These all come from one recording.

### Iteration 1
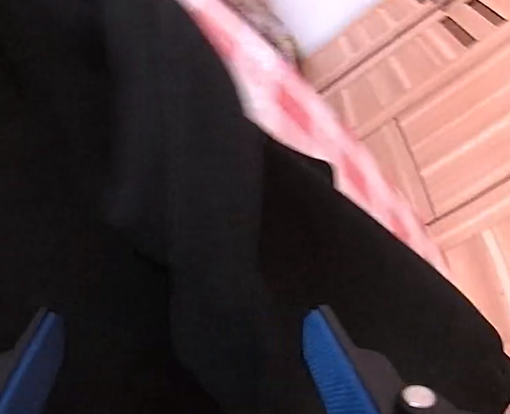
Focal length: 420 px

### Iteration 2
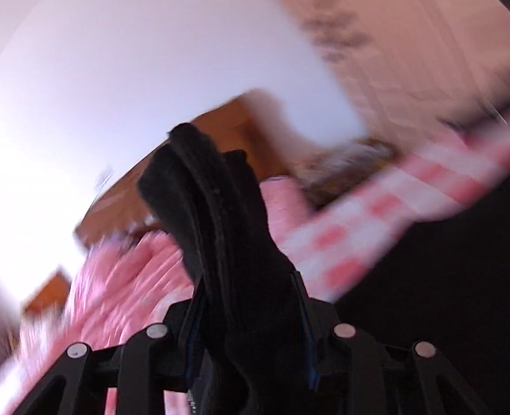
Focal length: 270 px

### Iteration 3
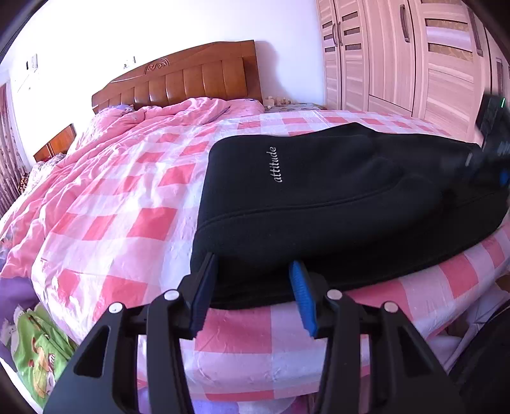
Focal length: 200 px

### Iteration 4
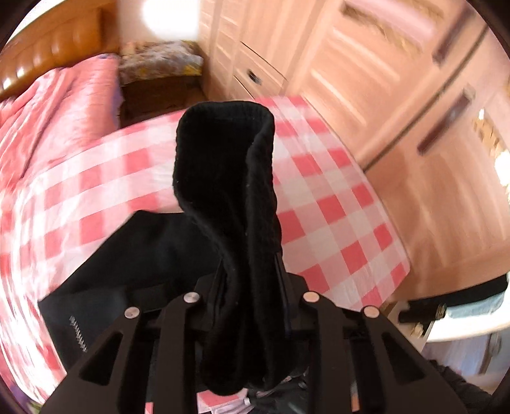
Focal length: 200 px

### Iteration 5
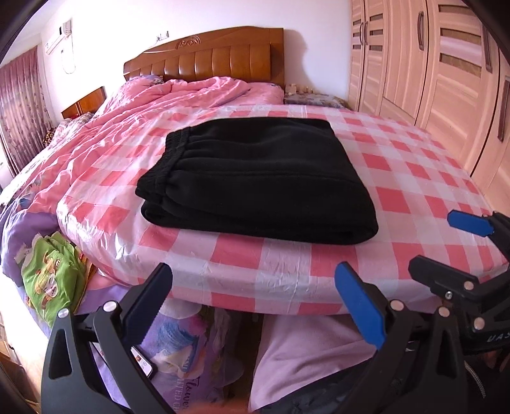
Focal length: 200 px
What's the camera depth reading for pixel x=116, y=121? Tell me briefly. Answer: Roughly 35.5 inches from the viewpoint.
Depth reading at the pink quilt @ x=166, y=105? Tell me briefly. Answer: Close to 35.0 inches.
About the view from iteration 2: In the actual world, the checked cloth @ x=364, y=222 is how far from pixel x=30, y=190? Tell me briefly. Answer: ~116.3 inches
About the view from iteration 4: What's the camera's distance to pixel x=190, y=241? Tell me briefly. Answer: 11.5 inches, roughly.
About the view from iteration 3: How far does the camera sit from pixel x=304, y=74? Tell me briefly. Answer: About 59.3 inches.
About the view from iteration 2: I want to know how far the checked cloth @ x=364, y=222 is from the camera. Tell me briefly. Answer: Looks like 16.3 inches.
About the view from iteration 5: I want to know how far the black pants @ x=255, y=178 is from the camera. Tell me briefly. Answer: Roughly 8.6 inches from the viewpoint.
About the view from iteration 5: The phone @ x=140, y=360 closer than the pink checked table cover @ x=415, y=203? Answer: yes
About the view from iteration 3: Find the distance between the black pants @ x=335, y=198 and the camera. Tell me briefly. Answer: About 6.3 inches from the camera.
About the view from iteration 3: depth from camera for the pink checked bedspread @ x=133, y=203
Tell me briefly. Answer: 10.7 inches, roughly.
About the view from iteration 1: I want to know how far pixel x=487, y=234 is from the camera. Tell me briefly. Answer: Depth: 30.4 inches.
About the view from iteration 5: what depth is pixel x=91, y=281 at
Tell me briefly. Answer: Maybe 11.7 inches.
